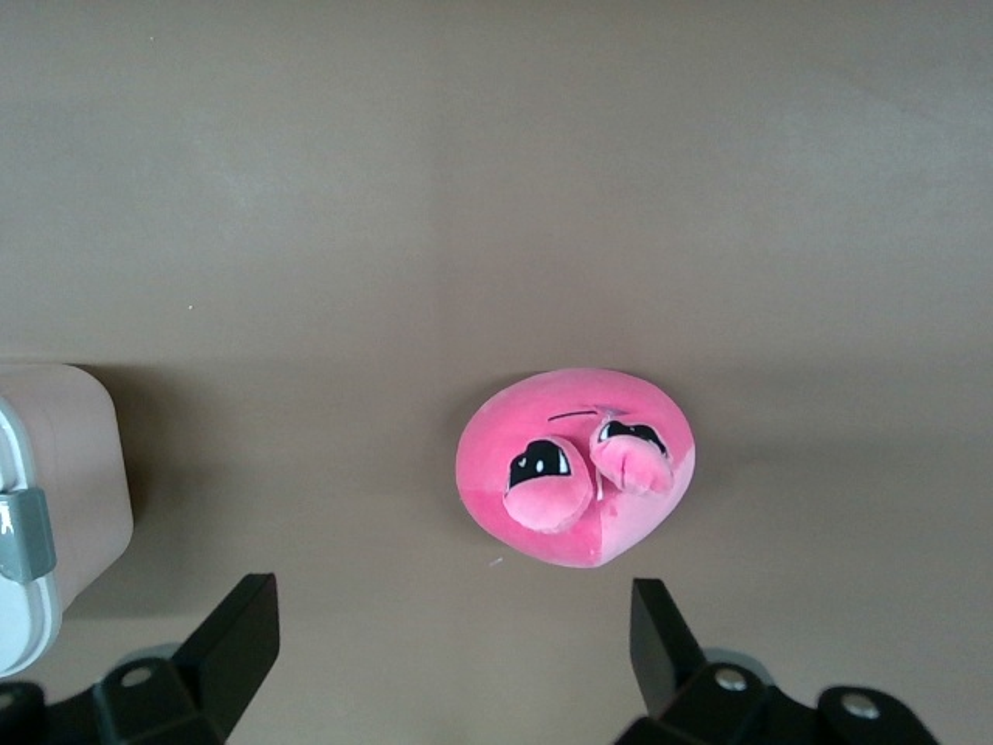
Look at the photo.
Estimate the offset from the camera to the grey clip in cm, expressed along x right, y up, z backward.
Answer: (-33.1, -10.7, -41.4)
Using the camera axes x right, y up, z backward, what are the x, y, z coordinates of the lid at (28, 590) in cm?
Answer: (-34.0, -15.5, -42.8)
Report x, y, z in cm for the toy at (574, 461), relative to the camera, with axes x right, y up, z backward.
Answer: (4.6, -5.3, -37.0)
